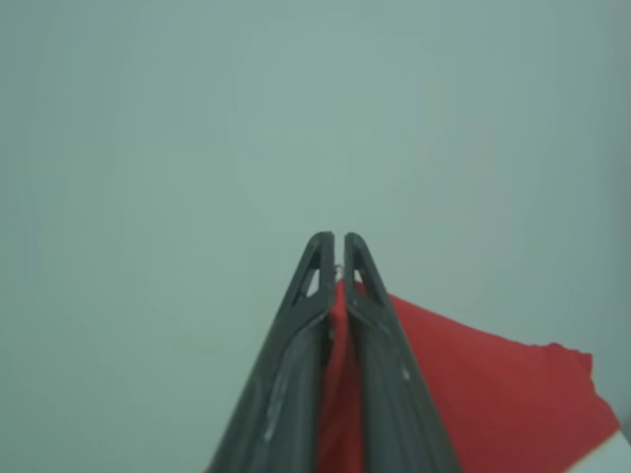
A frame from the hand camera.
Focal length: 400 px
| pixel 461,245 z-depth | 624 mm |
| less depth (pixel 233,175 vs pixel 63,253) | pixel 63,253 |
| distance camera to pixel 294,120 | 515 mm |
| Euclidean pixel 135,406–pixel 146,432 | 30 mm |
| estimated depth of pixel 146,432 | 416 mm |
| pixel 135,406 depth | 414 mm |
